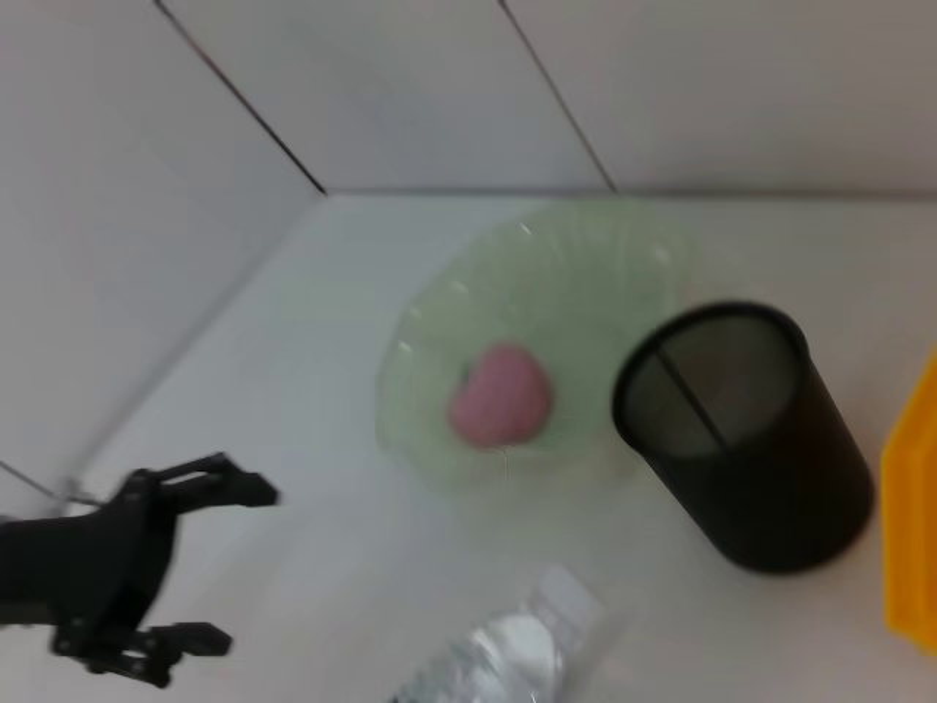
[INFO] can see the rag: Nope.
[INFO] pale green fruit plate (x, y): <615, 270>
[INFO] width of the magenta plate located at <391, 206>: Not in view.
